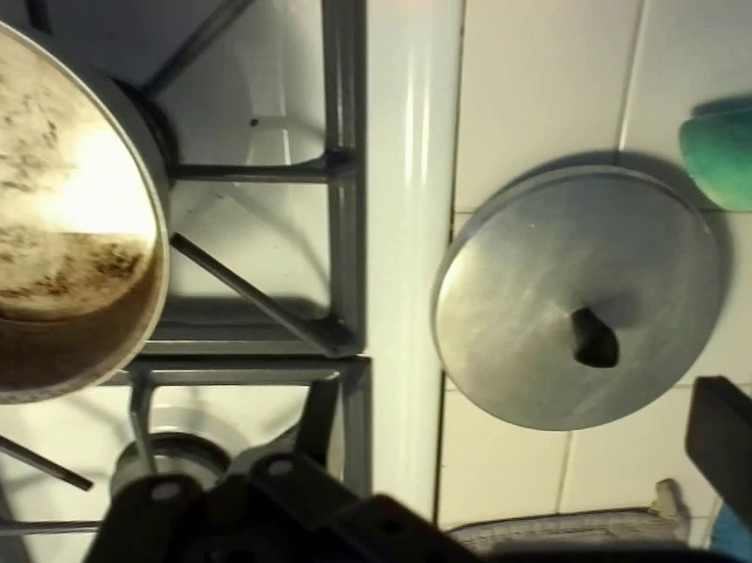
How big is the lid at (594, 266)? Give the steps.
Physical span ≈ 15.6 cm
Opposite edges: (504, 421), (648, 175)
Span in pixels = √((648 − 504)² + (421 − 175)²) = 285 px
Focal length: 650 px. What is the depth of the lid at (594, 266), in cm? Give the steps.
Distance from the camera = focal length × physical span ÷ span in pixels = 650 × 15.6 ÷ 285 = 35.6 cm
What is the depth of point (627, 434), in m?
0.417
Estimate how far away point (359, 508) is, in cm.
9.6
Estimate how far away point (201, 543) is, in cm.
10.7
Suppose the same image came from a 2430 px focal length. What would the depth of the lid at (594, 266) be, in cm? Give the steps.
Distance from the camera = focal length × physical span ÷ span in pixels = 2430 × 15.6 ÷ 285 = 133.0 cm
